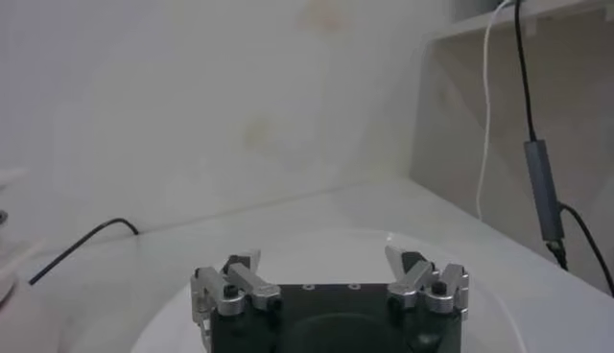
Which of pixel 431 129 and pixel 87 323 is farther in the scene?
pixel 431 129

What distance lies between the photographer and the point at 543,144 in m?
0.37

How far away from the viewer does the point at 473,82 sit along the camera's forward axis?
1.932 ft

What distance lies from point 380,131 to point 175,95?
36.1 cm

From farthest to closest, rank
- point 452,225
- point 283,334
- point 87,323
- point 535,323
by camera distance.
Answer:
1. point 452,225
2. point 87,323
3. point 535,323
4. point 283,334

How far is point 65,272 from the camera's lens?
1.541 ft

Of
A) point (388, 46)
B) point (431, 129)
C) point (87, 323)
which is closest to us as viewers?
point (87, 323)

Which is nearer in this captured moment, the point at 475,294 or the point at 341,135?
the point at 475,294

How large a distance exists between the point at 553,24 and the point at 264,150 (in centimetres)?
54.3

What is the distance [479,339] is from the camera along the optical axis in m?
0.24

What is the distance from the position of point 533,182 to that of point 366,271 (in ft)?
0.74

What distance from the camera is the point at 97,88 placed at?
490 millimetres

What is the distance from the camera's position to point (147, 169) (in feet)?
1.76

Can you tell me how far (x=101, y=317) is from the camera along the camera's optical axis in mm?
357

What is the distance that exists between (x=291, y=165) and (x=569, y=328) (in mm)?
432

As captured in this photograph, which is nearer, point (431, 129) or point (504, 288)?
point (504, 288)

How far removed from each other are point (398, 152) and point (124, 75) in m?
0.49

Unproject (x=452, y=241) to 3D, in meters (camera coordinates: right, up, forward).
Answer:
(0.174, -0.075, 0.390)

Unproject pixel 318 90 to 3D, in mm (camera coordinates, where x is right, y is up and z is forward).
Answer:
(13, 155, 550)

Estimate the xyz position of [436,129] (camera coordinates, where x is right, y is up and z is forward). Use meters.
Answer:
(0.241, 0.096, 0.609)

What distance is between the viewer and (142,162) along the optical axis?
0.53 meters

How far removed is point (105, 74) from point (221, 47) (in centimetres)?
18.2

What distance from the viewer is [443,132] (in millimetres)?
613
